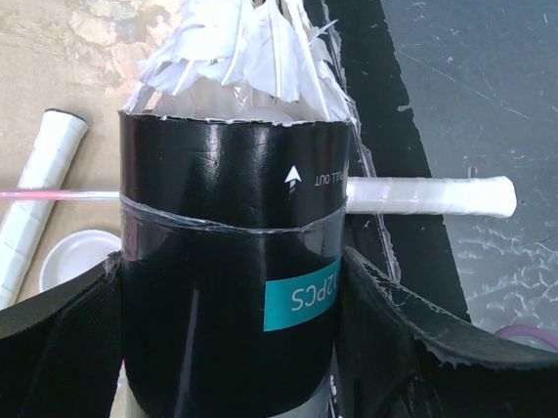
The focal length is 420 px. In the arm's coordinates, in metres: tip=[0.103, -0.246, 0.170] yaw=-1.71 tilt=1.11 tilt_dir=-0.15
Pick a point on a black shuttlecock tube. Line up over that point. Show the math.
Black shuttlecock tube: pixel (234, 186)
Going straight down, the gripper lands at: (243, 258)
Gap right in the image ≈ -0.001 m
Gap up in the image ≈ 0.009 m
Image right, in the arm's axes = (cos(yaw), sin(yaw)) = (cos(-1.71), sin(-1.71)) = (-0.139, -0.990)
Image up, in the arm's axes = (-sin(yaw), cos(yaw)) = (0.990, -0.139)
Move = gap right * image right + gap up * image up = -0.001 * (-0.139, -0.990) + 0.009 * (0.990, -0.139) = (0.009, 0.000) m
New position = tip + move = (0.103, -0.246) + (0.009, 0.000) = (0.112, -0.246) m
Length of the move = sqrt(0.009^2 + 0.000^2) = 0.009 m
Lined up to begin with (within 0.02 m)? 0.009 < 0.02, so yes
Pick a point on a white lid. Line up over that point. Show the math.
White lid: pixel (84, 247)
Going straight down, the gripper lands at: (243, 258)
Gap right in the image ≈ -0.116 m
Gap up in the image ≈ 0.023 m
Image right, in the arm's axes = (cos(yaw), sin(yaw)) = (cos(-1.71), sin(-1.71)) = (-0.139, -0.990)
Image up, in the arm's axes = (-sin(yaw), cos(yaw)) = (0.990, -0.139)
Move = gap right * image right + gap up * image up = -0.116 * (-0.139, -0.990) + 0.023 * (0.990, -0.139) = (0.039, 0.112) m
New position = tip + move = (0.103, -0.246) + (0.039, 0.112) = (0.142, -0.134) m
Length of the move = sqrt(0.039^2 + 0.112^2) = 0.119 m
Lined up to begin with (within 0.02 m)? 0.119 >= 0.02, so no
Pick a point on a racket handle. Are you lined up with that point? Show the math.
Racket handle: pixel (384, 195)
Going straight down, the gripper lands at: (243, 258)
Gap right in the image ≈ 0.094 m
Gap up in the image ≈ 0.059 m
Image right, in the arm's axes = (cos(yaw), sin(yaw)) = (cos(-1.71), sin(-1.71)) = (-0.139, -0.990)
Image up, in the arm's axes = (-sin(yaw), cos(yaw)) = (0.990, -0.139)
Move = gap right * image right + gap up * image up = 0.094 * (-0.139, -0.990) + 0.059 * (0.990, -0.139) = (0.045, -0.101) m
New position = tip + move = (0.103, -0.246) + (0.045, -0.101) = (0.148, -0.347) m
Length of the move = sqrt(0.045^2 + (-0.101)^2) = 0.111 m
Lined up (within 0.02 m)? 0.111 >= 0.02, so no
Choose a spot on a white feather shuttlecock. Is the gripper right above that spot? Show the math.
White feather shuttlecock: pixel (239, 62)
Going straight down, the gripper lands at: (243, 258)
Gap right in the image ≈ -0.001 m
Gap up in the image ≈ 0.040 m
Image right, in the arm's axes = (cos(yaw), sin(yaw)) = (cos(-1.71), sin(-1.71)) = (-0.139, -0.990)
Image up, in the arm's axes = (-sin(yaw), cos(yaw)) = (0.990, -0.139)
Move = gap right * image right + gap up * image up = -0.001 * (-0.139, -0.990) + 0.040 * (0.990, -0.139) = (0.040, -0.005) m
New position = tip + move = (0.103, -0.246) + (0.040, -0.005) = (0.143, -0.251) m
Length of the move = sqrt(0.040^2 + (-0.005)^2) = 0.040 m
Lined up (within 0.02 m)? 0.040 >= 0.02, so no
